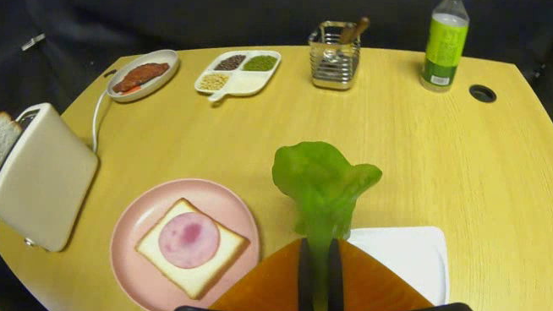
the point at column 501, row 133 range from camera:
33.7 centimeters
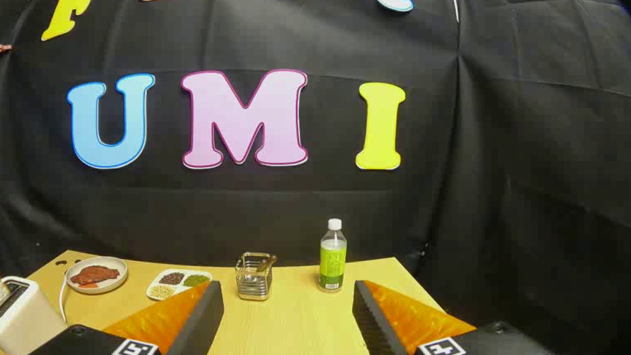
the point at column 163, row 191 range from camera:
72.4 centimeters
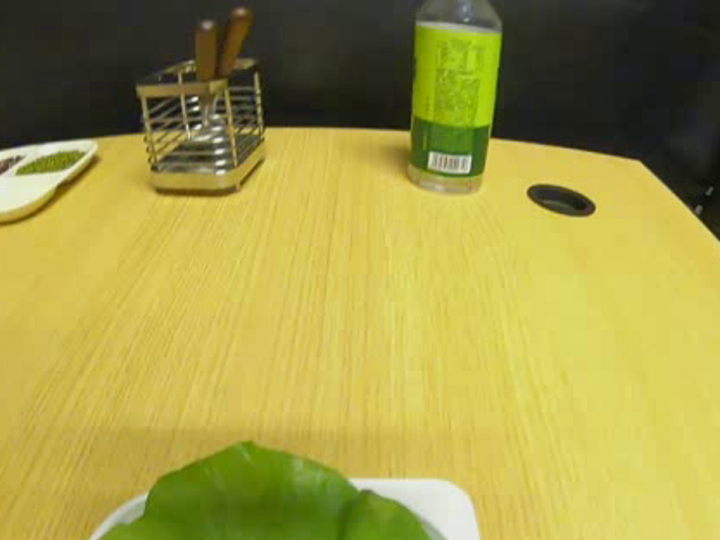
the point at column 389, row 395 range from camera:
24.4 centimeters
